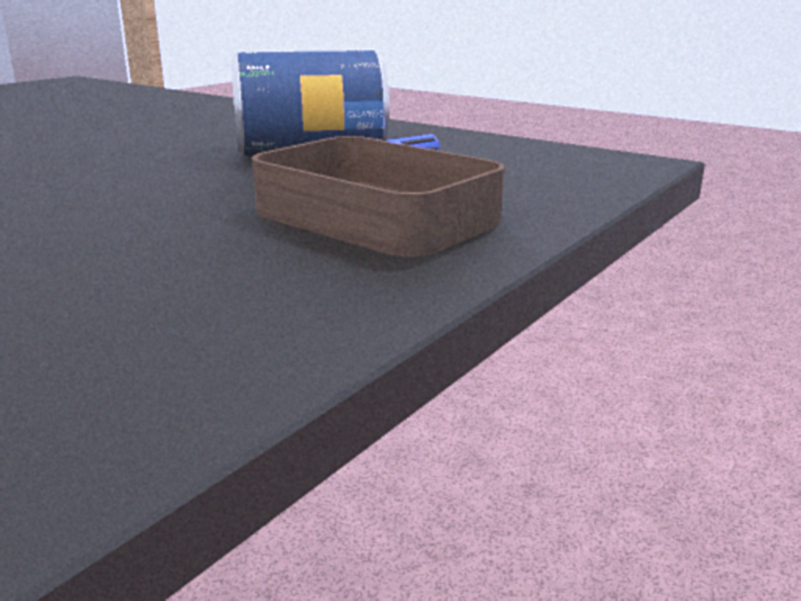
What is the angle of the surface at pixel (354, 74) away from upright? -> 40 degrees
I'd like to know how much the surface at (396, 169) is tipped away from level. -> 90 degrees
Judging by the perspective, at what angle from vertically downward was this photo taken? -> 66 degrees
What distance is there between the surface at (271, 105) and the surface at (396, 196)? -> 0.21 m
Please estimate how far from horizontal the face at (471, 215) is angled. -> 90 degrees
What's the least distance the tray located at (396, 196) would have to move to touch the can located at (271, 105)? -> 0.06 m
